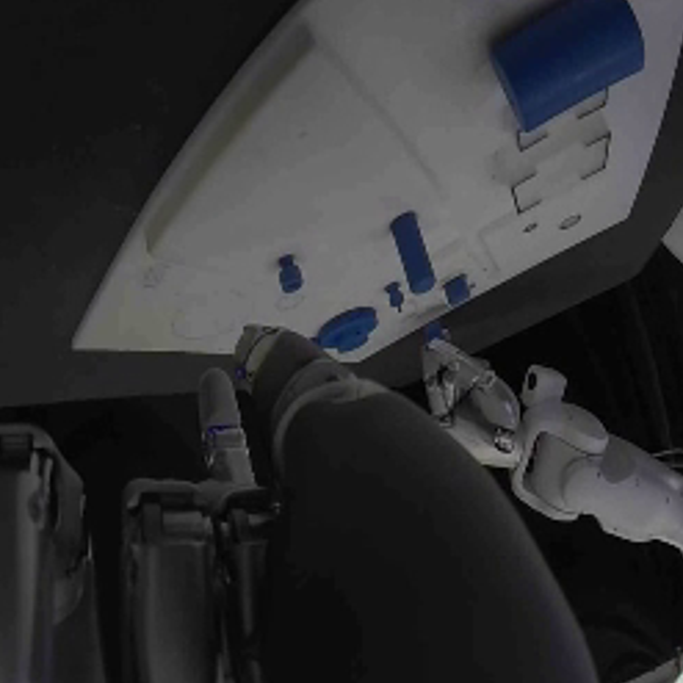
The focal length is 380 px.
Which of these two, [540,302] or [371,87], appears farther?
[540,302]

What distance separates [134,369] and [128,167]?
19.3 cm

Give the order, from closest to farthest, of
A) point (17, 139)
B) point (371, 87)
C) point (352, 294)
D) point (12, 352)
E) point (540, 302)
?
1. point (17, 139)
2. point (371, 87)
3. point (12, 352)
4. point (352, 294)
5. point (540, 302)

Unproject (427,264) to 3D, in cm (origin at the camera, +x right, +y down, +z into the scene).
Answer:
(4.9, -3.6, 21.2)

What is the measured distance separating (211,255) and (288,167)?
0.192ft

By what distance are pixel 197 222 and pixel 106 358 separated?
0.540ft

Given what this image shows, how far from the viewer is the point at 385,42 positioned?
134mm

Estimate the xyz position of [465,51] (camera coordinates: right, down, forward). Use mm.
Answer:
(55, -104, 146)

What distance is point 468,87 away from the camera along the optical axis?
0.165 m

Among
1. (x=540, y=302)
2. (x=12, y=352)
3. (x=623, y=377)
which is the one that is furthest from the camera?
(x=623, y=377)

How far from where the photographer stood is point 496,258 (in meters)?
0.346

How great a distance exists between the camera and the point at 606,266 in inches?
20.58

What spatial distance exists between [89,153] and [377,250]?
17.3 cm

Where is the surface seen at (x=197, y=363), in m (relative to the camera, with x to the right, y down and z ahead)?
(-0.137, 0.014, 0.340)

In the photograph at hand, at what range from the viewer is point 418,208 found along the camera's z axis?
0.717ft

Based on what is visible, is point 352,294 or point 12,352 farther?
point 352,294

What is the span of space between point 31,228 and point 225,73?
0.106 meters

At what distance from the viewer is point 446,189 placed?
0.235 m

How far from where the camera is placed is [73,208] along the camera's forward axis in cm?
14.3

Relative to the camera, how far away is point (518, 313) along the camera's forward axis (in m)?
0.621

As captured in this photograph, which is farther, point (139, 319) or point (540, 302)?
point (540, 302)

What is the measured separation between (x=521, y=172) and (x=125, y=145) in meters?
0.207

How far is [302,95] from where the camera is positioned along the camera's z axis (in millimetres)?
129
